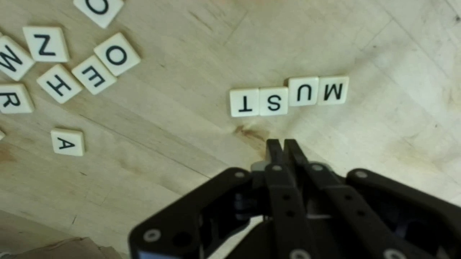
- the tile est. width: 0.8 inches.
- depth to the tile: 7.0 inches.
